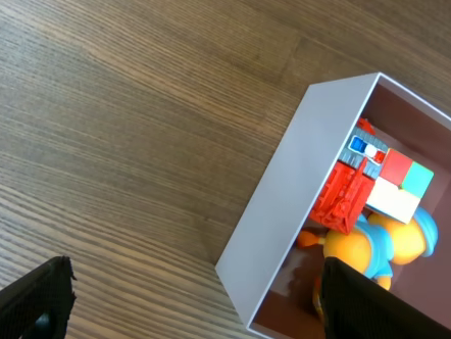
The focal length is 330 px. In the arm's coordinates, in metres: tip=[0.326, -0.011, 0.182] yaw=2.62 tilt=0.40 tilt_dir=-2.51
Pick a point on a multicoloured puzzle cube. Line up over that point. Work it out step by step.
Multicoloured puzzle cube: at (405, 177)
Spot straight below the gripper: (159, 173)
Error right in the image: about 0.197 m
Error up in the image: about 0.001 m
Image right, in the arm's axes = (cos(yaw), sin(yaw)) = (cos(2.62), sin(2.62)) = (-0.867, 0.498)
Image up, in the arm's axes = (-sin(yaw), cos(yaw)) = (-0.498, -0.867)
Move = error right * image right + error up * image up = 0.197 * (-0.867, 0.498) + 0.001 * (-0.498, -0.867) = (-0.171, 0.097) m
New position = tip + move = (0.326, -0.011) + (-0.171, 0.097) = (0.155, 0.086) m
Length of the move = sqrt((-0.171)^2 + 0.097^2) = 0.197 m
Lined up already (within 0.02 m)? 0.197 >= 0.02, so no
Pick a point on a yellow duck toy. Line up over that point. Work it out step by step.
Yellow duck toy: at (383, 241)
Spot straight below the gripper: (159, 173)
Error right in the image: about 0.183 m
Error up in the image: about -0.053 m
Image right, in the arm's axes = (cos(yaw), sin(yaw)) = (cos(2.62), sin(2.62)) = (-0.867, 0.498)
Image up, in the arm's axes = (-sin(yaw), cos(yaw)) = (-0.498, -0.867)
Move = error right * image right + error up * image up = 0.183 * (-0.867, 0.498) + (-0.053) * (-0.498, -0.867) = (-0.132, 0.137) m
New position = tip + move = (0.326, -0.011) + (-0.132, 0.137) = (0.194, 0.126) m
Length of the move = sqrt((-0.132)^2 + 0.137^2) = 0.190 m
Lined up already (within 0.02 m)? 0.190 >= 0.02, so no
